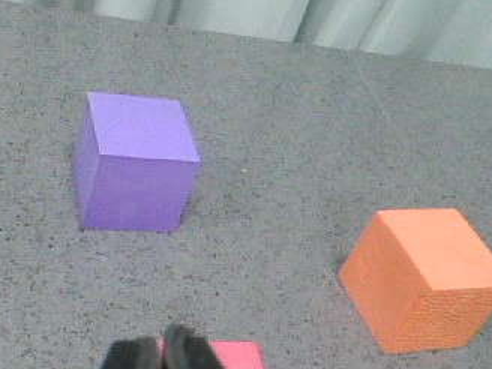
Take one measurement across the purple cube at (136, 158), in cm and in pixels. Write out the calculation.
Physical span ~ 8.3 cm
Opposite edges: (130, 229), (142, 96)
Span in pixels = sqrt((142 - 130)**2 + (229 - 96)**2) = 134 px
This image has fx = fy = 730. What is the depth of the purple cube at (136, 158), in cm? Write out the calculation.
Distance from the camera = focal length * physical span / span in pixels = 730 * 8.3 / 134 = 45.2 cm
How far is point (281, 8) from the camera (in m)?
0.68
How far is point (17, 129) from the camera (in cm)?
50.4
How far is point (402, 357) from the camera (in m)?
0.44
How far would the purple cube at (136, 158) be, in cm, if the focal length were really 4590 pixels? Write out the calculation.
Distance from the camera = focal length * physical span / span in pixels = 4590 * 8.3 / 134 = 284.3 cm
